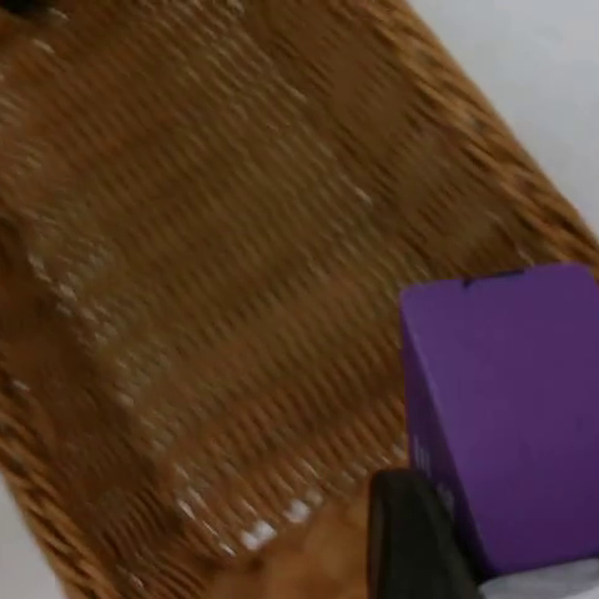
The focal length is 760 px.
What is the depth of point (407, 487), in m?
0.109
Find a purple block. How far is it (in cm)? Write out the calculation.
Position in the image: (518, 365)
Endpoints: (502, 276), (545, 565)
Apparent size = √((545 − 502)² + (565 − 276)²) = 292 px
True size ≈ 4.3 cm
Depth = focal length × true size ÷ apparent size = 760 × 4.3 ÷ 292 = 11.2 cm
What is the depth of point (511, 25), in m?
0.383
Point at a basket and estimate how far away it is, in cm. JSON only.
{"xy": [152, 217], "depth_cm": 36.9}
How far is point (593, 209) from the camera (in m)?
0.363
